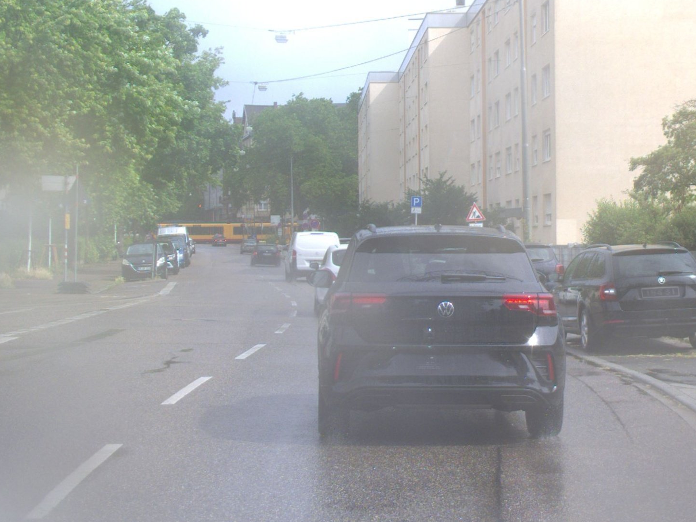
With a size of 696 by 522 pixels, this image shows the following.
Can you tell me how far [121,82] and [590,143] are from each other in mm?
24117

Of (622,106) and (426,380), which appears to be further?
(622,106)

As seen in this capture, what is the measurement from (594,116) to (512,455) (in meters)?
58.8

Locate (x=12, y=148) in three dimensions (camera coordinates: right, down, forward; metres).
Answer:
(-9.69, -3.23, 47.66)

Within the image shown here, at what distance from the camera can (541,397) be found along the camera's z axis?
10.9 meters

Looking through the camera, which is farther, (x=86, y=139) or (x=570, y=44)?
(x=570, y=44)

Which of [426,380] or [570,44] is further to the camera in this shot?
[570,44]

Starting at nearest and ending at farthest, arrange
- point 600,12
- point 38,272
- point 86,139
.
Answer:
point 86,139 < point 38,272 < point 600,12

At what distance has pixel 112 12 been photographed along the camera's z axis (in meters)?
50.4

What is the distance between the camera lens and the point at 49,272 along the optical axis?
60.6 m

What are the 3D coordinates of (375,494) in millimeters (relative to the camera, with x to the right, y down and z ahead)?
(151, 1281, 9108)

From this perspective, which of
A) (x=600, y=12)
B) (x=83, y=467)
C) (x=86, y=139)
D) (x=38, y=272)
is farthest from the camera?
(x=600, y=12)

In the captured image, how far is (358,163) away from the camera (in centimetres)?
1106

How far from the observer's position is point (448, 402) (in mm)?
11010

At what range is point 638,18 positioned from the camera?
68.4 meters

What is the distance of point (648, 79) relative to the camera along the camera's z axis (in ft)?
224

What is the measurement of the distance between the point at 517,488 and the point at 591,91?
58.8 metres

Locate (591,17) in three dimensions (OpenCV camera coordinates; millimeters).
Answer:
(10127, -10083, 68393)

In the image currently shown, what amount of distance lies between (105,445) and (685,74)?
5978 centimetres

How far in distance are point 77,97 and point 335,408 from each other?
1556 inches

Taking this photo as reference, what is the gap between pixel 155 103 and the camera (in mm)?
50404

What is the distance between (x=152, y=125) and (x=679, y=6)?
2697 centimetres

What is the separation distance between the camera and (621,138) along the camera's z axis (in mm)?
68494
